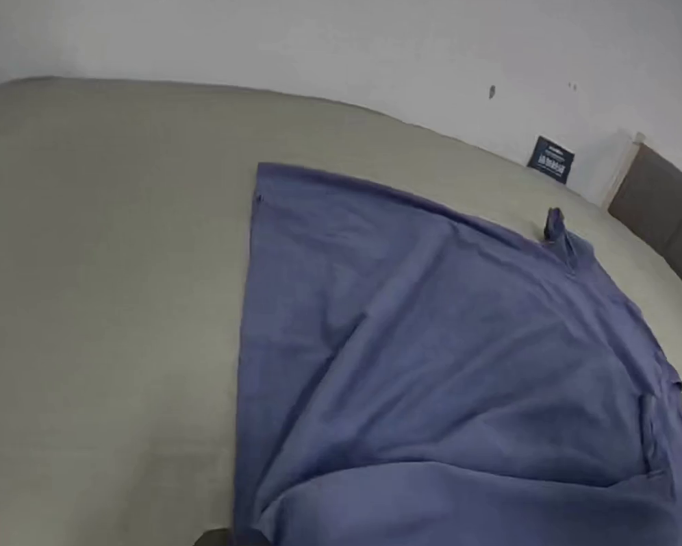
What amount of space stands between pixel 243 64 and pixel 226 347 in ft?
3.320

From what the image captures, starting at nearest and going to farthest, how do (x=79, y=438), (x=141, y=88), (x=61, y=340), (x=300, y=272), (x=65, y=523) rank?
(x=65, y=523)
(x=79, y=438)
(x=61, y=340)
(x=300, y=272)
(x=141, y=88)

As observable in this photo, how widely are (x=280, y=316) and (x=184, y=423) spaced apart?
111mm

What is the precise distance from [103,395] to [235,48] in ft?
3.495

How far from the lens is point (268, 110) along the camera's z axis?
2.602ft

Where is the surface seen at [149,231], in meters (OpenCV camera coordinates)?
(-0.166, -0.044, 0.320)

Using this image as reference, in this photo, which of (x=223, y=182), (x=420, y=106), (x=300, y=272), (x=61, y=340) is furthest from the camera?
(x=420, y=106)

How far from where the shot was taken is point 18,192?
325 mm

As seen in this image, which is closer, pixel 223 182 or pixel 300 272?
pixel 300 272

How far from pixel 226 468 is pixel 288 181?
350mm

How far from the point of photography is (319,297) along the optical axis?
0.309m

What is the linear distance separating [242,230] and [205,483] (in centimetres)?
24.0

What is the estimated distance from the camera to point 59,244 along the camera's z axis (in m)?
0.275

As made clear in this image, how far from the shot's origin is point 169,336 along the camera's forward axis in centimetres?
23.5

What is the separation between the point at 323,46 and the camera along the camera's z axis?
1007 millimetres

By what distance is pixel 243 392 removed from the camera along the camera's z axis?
0.221 m

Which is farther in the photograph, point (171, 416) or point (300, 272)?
point (300, 272)

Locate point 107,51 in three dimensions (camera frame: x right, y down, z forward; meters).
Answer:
(-0.601, -0.696, 0.897)

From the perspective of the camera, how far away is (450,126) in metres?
1.176

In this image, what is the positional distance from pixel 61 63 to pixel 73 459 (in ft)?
4.057

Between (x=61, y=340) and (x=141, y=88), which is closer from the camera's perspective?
(x=61, y=340)

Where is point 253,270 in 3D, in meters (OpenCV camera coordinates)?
(-0.071, -0.003, 0.313)

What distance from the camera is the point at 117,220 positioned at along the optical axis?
1.050 feet
